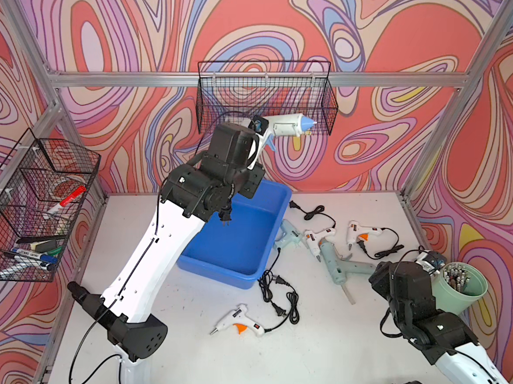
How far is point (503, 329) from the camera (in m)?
0.828
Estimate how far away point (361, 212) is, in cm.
119.0
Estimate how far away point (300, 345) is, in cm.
87.1
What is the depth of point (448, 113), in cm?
99.5
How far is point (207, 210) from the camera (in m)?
0.474
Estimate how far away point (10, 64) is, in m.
0.783
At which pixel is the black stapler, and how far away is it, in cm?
(76, 291), 92.6 cm
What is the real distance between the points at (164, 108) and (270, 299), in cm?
67.6
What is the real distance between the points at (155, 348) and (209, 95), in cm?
75.1
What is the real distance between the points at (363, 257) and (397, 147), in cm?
41.4
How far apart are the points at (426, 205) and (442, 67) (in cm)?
46.4
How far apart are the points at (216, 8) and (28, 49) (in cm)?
49.4
